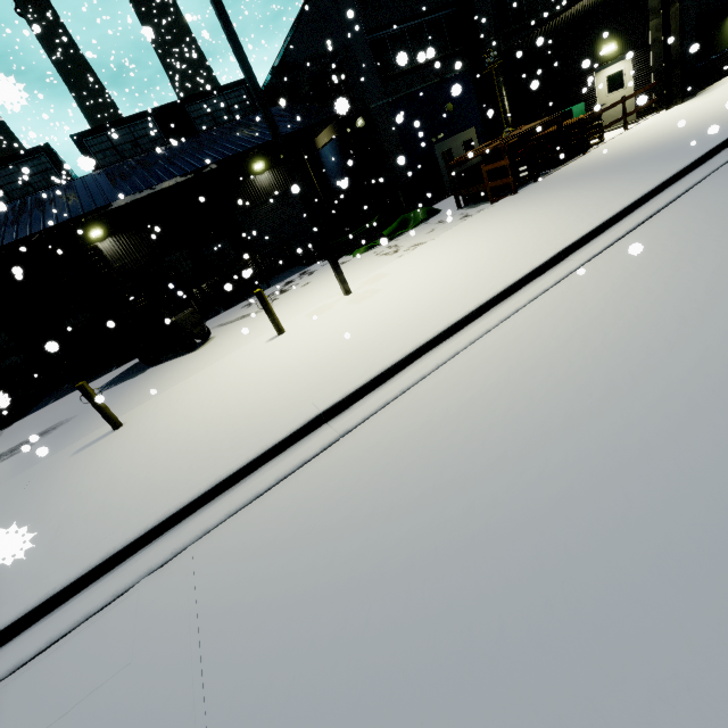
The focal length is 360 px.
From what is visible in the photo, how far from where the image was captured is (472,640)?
221 cm

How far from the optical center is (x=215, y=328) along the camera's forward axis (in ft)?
46.6

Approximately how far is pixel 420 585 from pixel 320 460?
2.06 metres

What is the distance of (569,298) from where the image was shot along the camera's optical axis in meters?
5.29

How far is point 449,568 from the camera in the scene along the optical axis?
8.66 ft

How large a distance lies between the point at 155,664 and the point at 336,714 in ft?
5.67

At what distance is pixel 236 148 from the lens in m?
16.4

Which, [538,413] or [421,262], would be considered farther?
[421,262]

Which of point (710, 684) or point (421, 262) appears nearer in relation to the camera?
point (710, 684)

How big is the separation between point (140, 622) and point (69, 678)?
62 cm

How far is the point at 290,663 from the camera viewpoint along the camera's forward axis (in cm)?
252

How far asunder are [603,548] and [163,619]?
367 centimetres

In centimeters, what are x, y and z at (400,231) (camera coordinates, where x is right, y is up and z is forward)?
(153, 548, 1505)

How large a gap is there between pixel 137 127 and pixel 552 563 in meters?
28.1

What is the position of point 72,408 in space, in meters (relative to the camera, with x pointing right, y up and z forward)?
(-9.73, -1.50, 12.13)

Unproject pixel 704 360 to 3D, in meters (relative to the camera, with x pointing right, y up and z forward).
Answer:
(3.12, 0.04, 3.33)

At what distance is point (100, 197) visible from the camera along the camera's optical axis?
49.2ft

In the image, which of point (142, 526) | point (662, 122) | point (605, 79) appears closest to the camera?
point (142, 526)

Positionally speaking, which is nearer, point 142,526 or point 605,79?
point 142,526

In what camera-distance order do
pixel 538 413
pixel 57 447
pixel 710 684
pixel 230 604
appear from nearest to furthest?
pixel 710 684 < pixel 230 604 < pixel 538 413 < pixel 57 447

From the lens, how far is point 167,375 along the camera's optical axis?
10664mm

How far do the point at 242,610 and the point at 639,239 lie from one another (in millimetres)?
7569

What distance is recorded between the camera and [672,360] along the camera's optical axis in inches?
137
